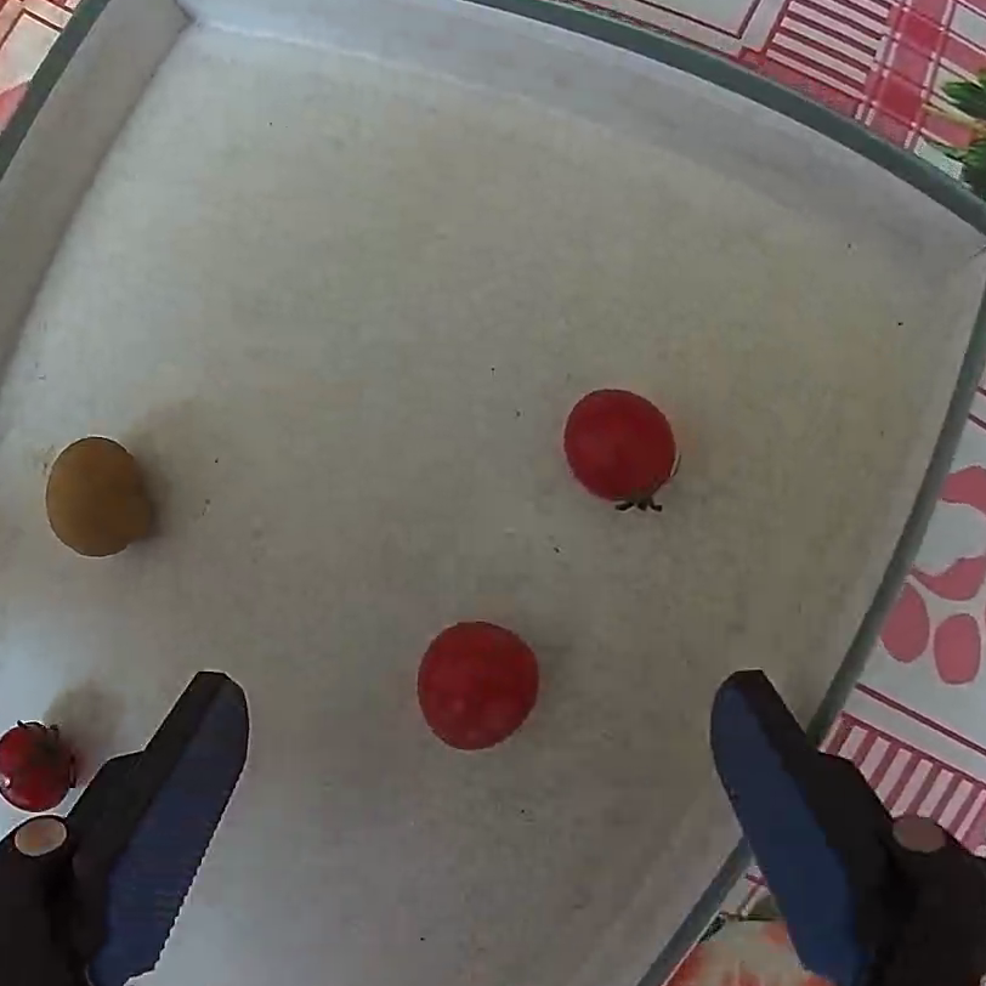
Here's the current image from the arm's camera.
Operator: To slide the red fruit at (33, 765) horizontally in the image until it touches the red tomato at (479, 683), which way does the red fruit at (33, 765) move, right or left?
Robot: right
Operator: When shrinking the frame from the left edge only, which survives the crop longest, the red tomato at (479, 683) or the red fruit at (33, 765)?
Robot: the red tomato
